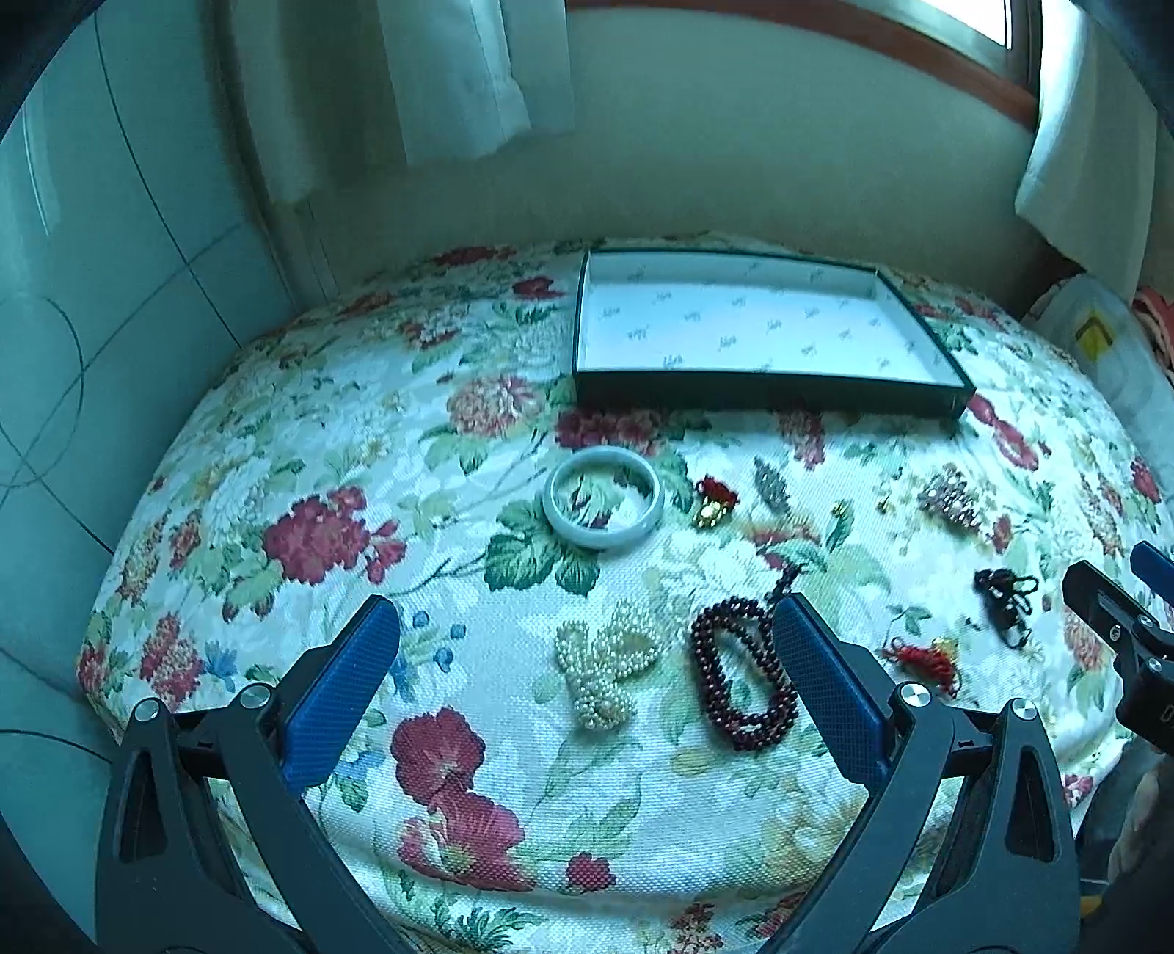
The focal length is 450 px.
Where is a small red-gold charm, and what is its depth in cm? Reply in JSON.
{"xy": [719, 498], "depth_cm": 25.0}
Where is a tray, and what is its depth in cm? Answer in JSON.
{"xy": [679, 329], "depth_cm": 37.0}
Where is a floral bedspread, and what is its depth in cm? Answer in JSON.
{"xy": [376, 445], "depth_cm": 30.6}
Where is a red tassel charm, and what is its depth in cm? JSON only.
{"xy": [931, 664], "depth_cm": 16.9}
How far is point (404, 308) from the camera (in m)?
0.451
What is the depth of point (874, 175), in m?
0.473
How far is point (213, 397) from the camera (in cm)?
38.4
